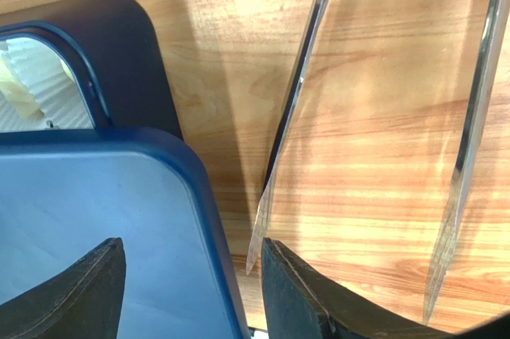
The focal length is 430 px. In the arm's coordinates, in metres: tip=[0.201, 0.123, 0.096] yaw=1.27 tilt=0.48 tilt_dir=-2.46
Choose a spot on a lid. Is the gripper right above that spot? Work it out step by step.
Lid: pixel (53, 238)
Going straight down, the gripper lands at: (216, 206)
Error right in the picture ≈ -0.080 m
Error up in the picture ≈ -0.035 m
Picture right, in the arm's axes = (cos(yaw), sin(yaw)) = (cos(1.27), sin(1.27)) = (0.296, 0.955)
Picture up, in the arm's axes = (-sin(yaw), cos(yaw)) = (-0.955, 0.296)
Move = error right · picture right + error up · picture up = -0.080 · (0.296, 0.955) + (-0.035) · (-0.955, 0.296) = (0.010, -0.087) m
Goal = tip + move = (0.201, 0.123) + (0.010, -0.087) = (0.211, 0.036) m
Length of the move = √(0.010² + (-0.087)²) = 0.088 m
Lined up (within 0.02 m)? 0.088 ≥ 0.02, so no
